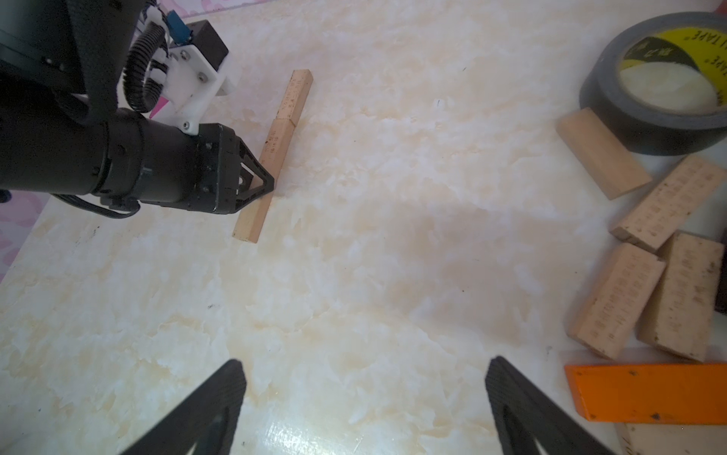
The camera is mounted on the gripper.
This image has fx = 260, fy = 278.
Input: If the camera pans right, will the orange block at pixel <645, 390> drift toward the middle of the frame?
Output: yes
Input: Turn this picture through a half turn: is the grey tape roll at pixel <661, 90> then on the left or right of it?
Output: left
